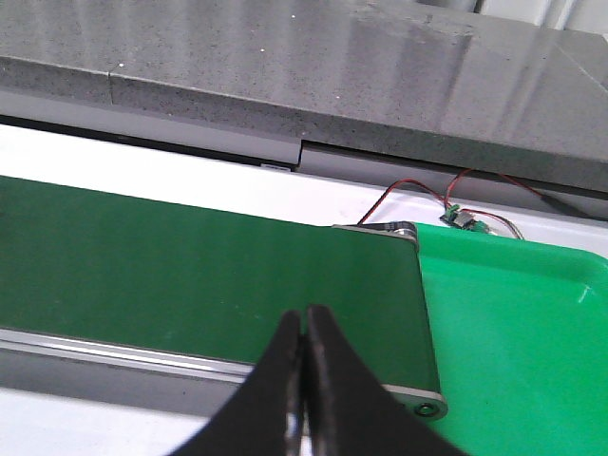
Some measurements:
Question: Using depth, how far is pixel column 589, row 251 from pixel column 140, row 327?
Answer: Looks like 50.1 centimetres.

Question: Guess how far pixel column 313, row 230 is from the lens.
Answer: Maybe 40.6 centimetres.

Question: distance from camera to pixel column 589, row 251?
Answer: Depth: 54.7 centimetres.

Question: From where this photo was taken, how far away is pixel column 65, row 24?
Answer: Around 61.9 centimetres.

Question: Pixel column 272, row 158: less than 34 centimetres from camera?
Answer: no

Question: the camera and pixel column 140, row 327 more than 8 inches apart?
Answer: yes

